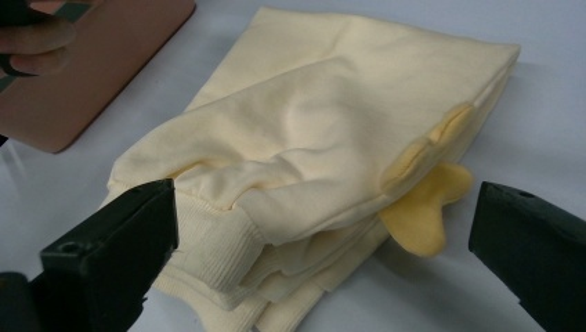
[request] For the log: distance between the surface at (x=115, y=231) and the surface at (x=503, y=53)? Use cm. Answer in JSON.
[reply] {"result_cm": 17.4}
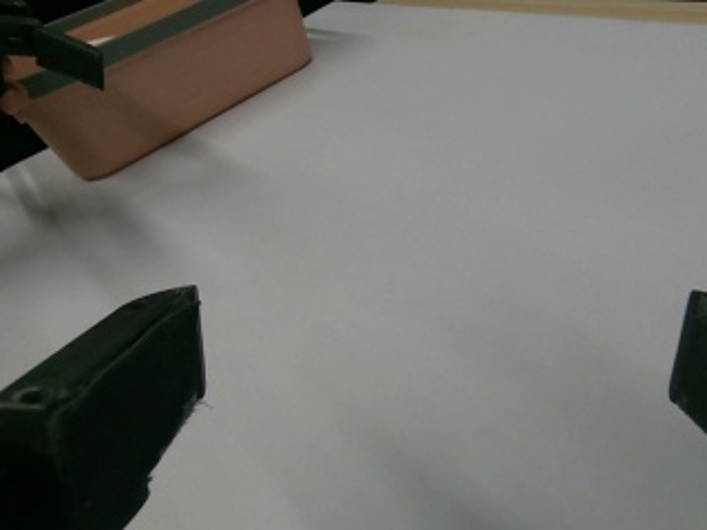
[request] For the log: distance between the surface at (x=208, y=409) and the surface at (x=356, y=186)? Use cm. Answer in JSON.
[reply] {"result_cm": 15.6}
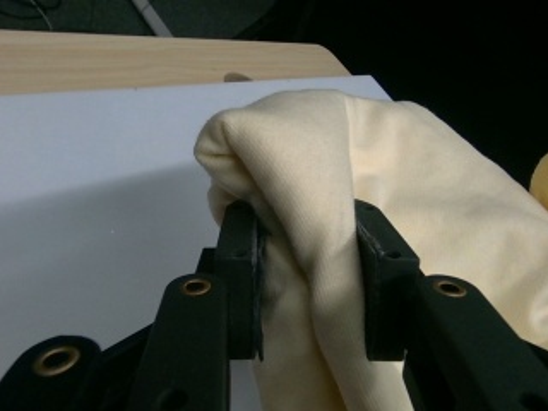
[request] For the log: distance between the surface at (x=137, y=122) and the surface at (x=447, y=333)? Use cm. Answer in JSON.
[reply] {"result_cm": 29.8}
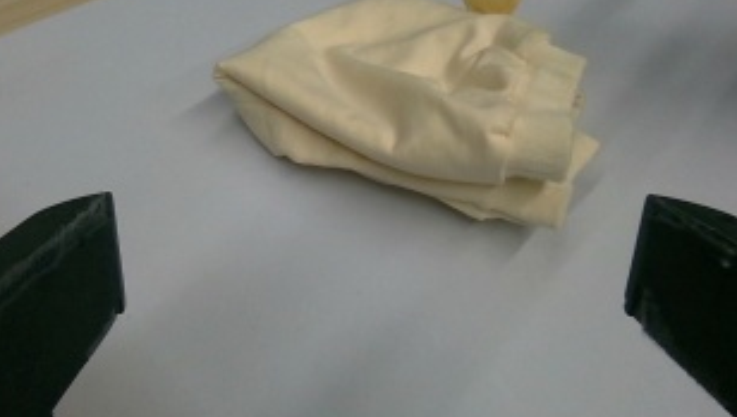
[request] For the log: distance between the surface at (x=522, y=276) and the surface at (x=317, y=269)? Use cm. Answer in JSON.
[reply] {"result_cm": 10.5}
